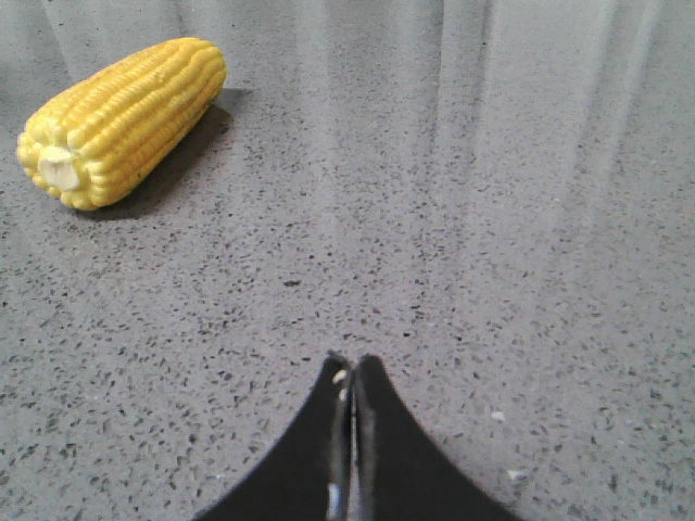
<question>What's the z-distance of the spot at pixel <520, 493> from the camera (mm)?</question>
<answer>Approximately 138 mm.</answer>
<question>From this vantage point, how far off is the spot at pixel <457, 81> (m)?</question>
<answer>Approximately 0.371 m.</answer>
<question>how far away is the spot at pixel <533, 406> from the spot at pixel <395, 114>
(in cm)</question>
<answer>Approximately 21.6 cm.</answer>
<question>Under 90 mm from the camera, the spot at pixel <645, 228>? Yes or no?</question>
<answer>No.</answer>
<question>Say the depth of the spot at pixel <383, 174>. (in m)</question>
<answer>Approximately 0.270 m.</answer>
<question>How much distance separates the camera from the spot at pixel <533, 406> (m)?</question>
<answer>Approximately 0.159 m.</answer>
